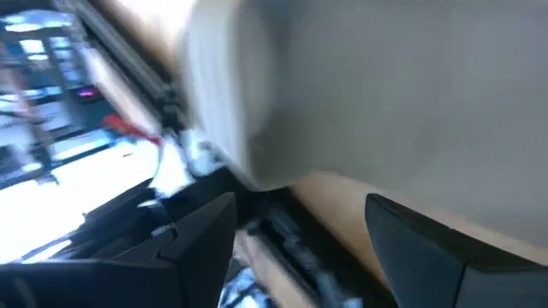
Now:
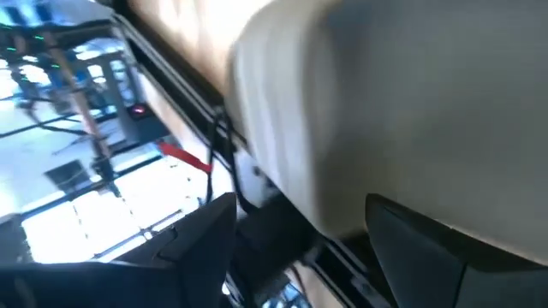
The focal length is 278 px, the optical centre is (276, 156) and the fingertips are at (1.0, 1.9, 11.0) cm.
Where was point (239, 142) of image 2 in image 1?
[189, 119]
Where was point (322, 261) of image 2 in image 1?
[264, 226]
